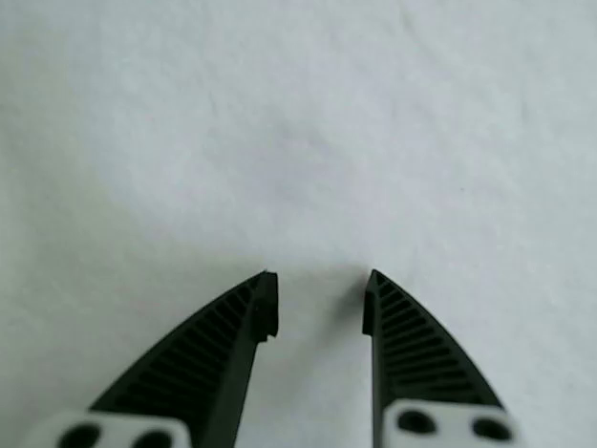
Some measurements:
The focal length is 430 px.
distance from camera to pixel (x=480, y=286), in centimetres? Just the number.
15.6
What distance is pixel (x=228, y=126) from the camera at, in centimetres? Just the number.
14.4
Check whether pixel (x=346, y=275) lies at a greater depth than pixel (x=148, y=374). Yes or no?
Yes.
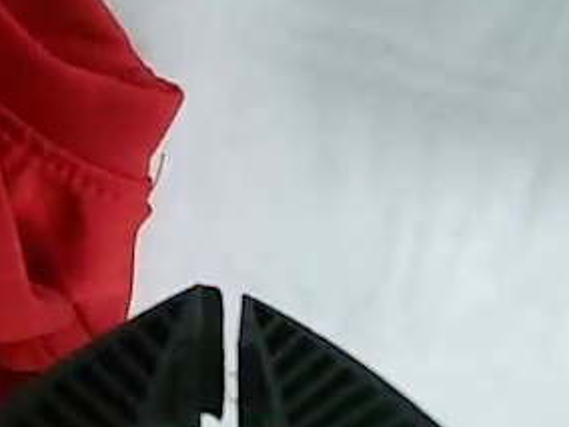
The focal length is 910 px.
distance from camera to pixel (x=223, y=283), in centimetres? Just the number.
18.3
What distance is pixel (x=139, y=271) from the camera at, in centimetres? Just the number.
17.9
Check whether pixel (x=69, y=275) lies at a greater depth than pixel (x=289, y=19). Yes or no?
No.
